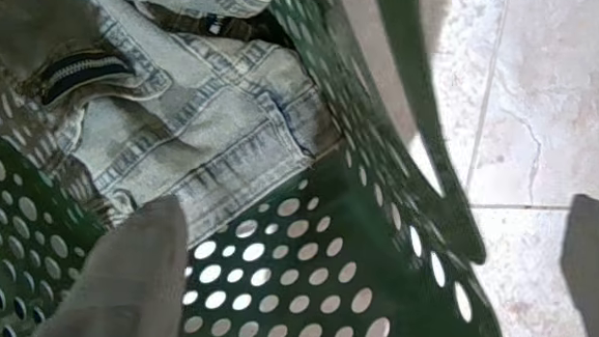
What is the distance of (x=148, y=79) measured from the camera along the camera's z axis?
0.456m

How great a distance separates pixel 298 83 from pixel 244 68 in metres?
0.038

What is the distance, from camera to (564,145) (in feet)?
1.961

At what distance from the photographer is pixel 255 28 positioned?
0.444 meters

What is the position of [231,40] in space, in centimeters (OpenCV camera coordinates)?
(-4.6, -8.2, 44.8)

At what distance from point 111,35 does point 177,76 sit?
0.049m

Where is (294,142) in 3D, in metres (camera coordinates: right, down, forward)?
(-0.005, -0.017, 0.482)

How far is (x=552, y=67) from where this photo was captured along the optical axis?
56.7 centimetres

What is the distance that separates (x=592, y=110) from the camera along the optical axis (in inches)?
23.06

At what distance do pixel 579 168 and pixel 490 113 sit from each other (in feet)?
0.358

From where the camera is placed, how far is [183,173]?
0.475 m

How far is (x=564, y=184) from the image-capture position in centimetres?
61.3

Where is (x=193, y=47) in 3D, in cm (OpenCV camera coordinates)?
(-7.1, -7.9, 45.1)

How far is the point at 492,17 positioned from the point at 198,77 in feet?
0.816

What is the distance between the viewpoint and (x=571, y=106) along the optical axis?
0.582 meters

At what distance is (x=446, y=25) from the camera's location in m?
0.543
